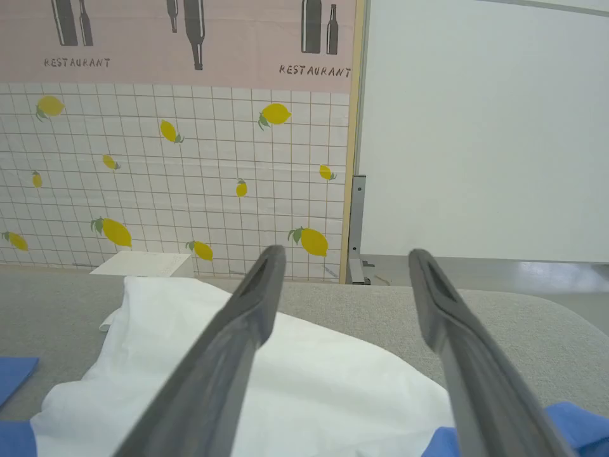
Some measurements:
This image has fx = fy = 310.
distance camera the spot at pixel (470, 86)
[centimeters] I'd say 85.6cm.
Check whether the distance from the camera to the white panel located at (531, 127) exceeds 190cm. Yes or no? No
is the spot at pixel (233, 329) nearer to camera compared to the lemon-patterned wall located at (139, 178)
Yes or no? Yes
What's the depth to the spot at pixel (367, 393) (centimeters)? Estimated at 23.4cm.
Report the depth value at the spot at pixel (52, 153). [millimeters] 903mm or so.
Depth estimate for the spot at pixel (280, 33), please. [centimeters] It's about 73.4cm away.
